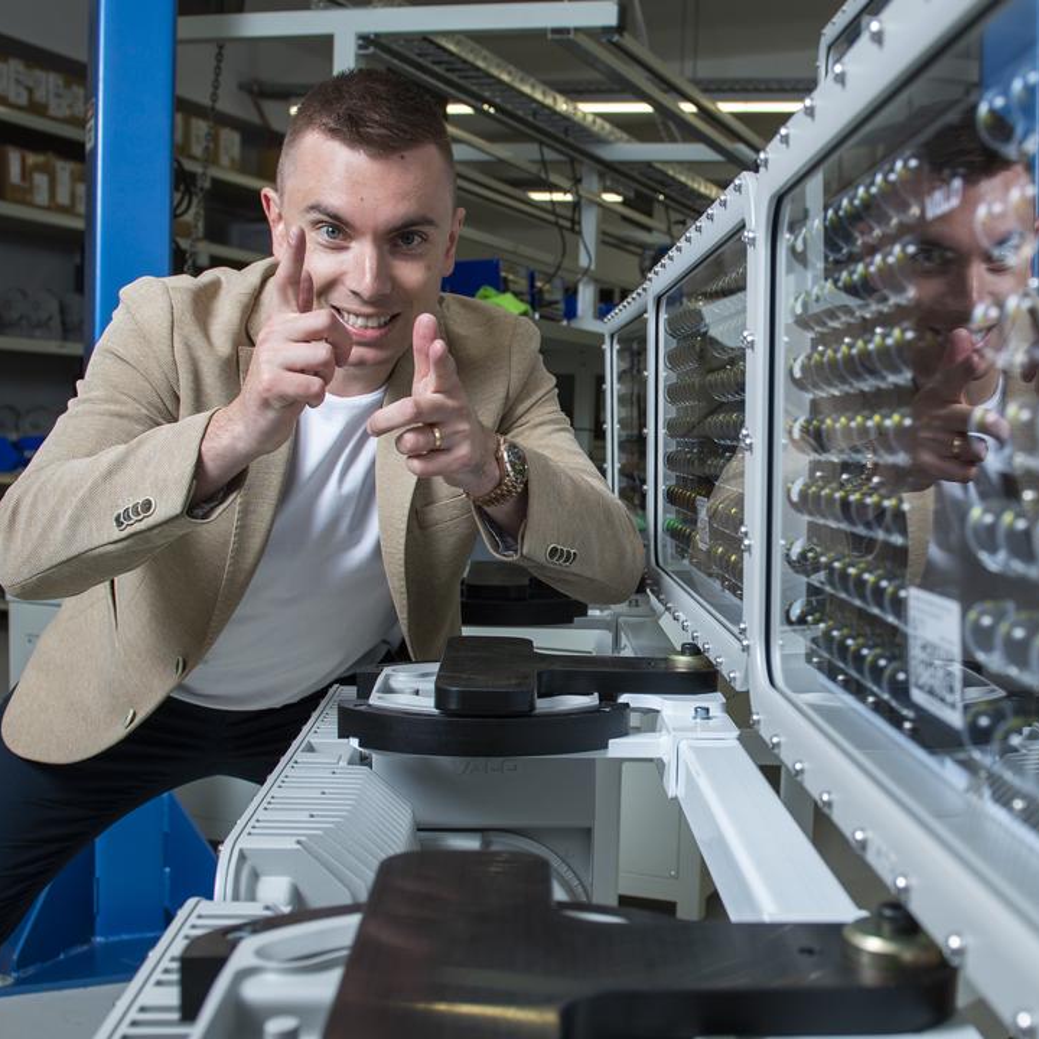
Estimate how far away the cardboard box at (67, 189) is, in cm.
596.5
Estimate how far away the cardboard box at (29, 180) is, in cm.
578.5
